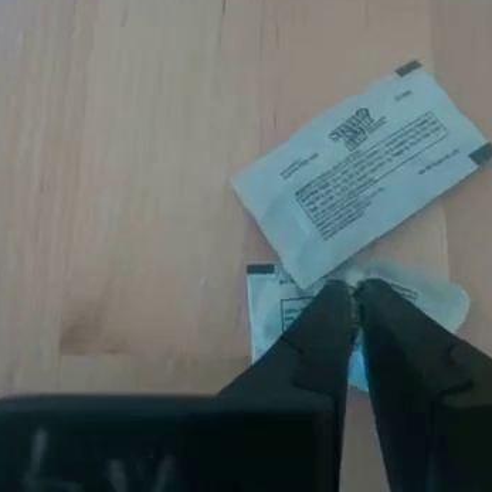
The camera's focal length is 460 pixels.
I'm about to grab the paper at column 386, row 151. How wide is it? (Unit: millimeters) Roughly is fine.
33 mm
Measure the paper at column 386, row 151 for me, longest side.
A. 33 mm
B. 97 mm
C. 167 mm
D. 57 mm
D
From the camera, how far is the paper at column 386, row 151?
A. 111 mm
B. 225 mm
A
